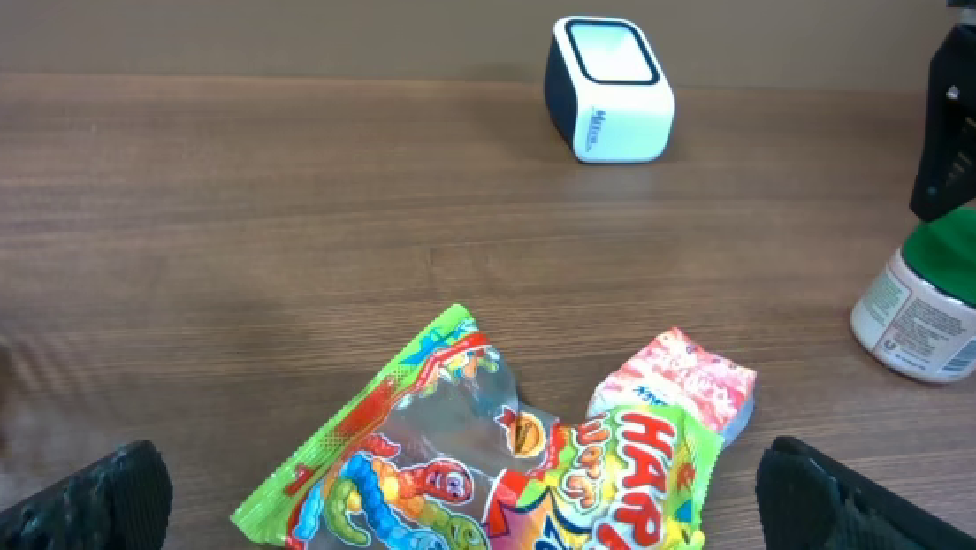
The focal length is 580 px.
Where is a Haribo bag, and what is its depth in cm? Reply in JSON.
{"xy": [442, 488], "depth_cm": 20.2}
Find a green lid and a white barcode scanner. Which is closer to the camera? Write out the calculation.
Green lid: at (966, 250), depth ≈ 29.6 cm
White barcode scanner: at (609, 96), depth ≈ 46.6 cm
Comparison: 29.6 < 46.6
Answer: green lid
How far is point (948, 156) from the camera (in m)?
0.27
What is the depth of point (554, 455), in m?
0.23
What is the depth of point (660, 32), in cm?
61.3
